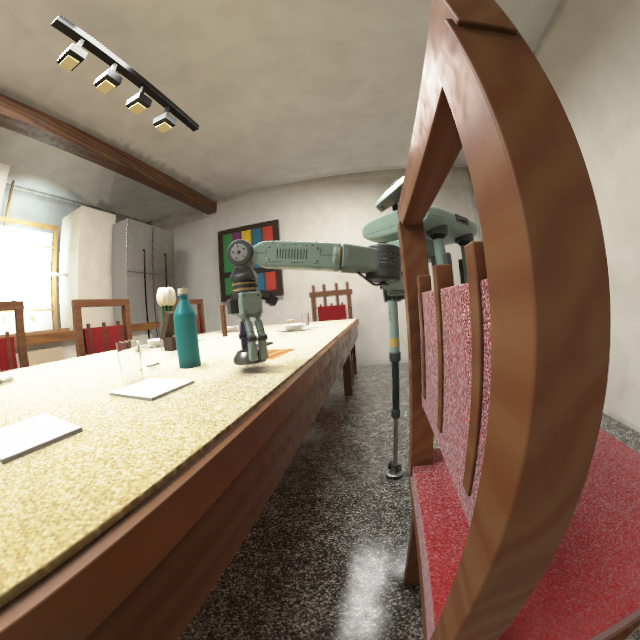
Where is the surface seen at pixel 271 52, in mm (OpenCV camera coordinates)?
(-372, -2054, 1471)

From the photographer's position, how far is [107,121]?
1716 mm

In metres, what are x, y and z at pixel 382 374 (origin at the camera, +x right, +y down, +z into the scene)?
(0.775, 0.676, 3.422)

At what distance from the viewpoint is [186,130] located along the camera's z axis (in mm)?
2305

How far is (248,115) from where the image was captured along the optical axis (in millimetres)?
2285

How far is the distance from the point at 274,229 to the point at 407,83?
280.3cm

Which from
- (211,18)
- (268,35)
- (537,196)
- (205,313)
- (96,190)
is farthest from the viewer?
(205,313)

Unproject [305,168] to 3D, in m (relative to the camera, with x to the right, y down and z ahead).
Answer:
(-0.207, -2.165, 3.663)

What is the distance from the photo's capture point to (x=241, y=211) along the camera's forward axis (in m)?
4.289

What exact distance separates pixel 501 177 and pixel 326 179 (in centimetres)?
442.2

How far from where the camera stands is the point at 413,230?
0.529 m

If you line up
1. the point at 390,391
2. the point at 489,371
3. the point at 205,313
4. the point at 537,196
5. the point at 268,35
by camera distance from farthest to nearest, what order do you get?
1. the point at 205,313
2. the point at 390,391
3. the point at 268,35
4. the point at 489,371
5. the point at 537,196

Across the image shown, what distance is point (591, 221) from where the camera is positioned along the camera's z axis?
0.263 ft

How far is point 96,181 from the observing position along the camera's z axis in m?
2.692

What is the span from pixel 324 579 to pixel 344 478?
66.1 cm

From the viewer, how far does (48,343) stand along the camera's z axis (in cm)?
175.2

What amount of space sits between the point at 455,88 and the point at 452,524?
54.4 cm

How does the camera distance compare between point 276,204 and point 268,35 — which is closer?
point 268,35

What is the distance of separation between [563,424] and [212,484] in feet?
1.007

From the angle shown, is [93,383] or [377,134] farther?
[377,134]

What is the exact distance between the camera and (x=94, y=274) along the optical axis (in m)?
2.673

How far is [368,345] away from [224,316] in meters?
3.145

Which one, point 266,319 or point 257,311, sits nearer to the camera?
point 257,311
